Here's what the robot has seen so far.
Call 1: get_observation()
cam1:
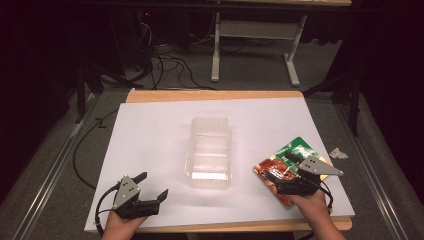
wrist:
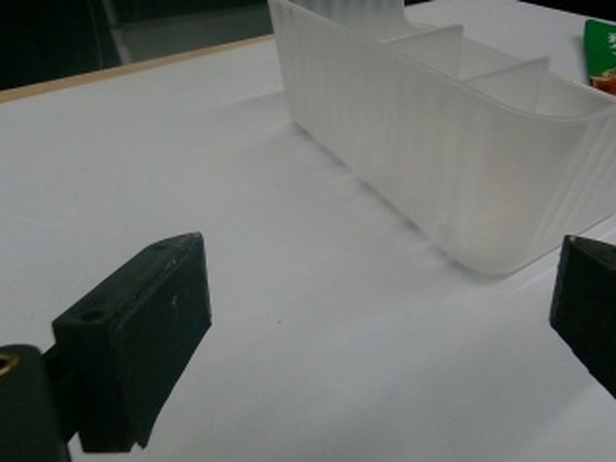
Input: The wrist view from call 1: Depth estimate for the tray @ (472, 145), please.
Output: 16.5 cm
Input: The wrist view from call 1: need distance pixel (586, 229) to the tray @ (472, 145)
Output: 11.2 cm
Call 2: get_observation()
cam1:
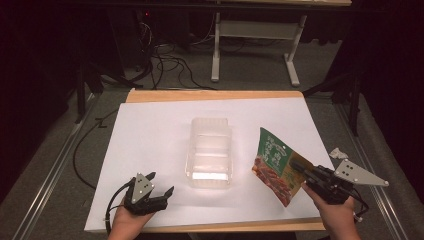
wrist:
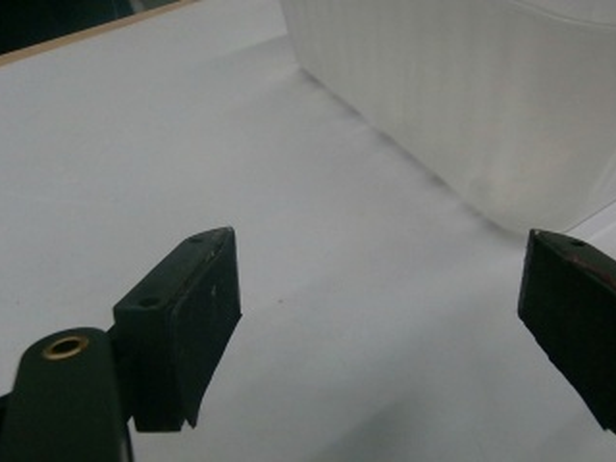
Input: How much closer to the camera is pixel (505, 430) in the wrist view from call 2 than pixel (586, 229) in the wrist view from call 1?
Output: 9.7 cm
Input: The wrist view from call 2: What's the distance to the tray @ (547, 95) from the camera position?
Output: 11.9 cm
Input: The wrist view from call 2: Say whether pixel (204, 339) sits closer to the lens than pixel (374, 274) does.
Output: yes
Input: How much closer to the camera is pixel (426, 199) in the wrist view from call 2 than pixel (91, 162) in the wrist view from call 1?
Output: 10.7 cm
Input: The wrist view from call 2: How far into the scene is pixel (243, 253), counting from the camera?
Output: 19.1 cm
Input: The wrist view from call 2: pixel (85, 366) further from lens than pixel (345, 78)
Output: no
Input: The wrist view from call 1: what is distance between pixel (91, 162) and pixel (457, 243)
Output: 25.1 cm
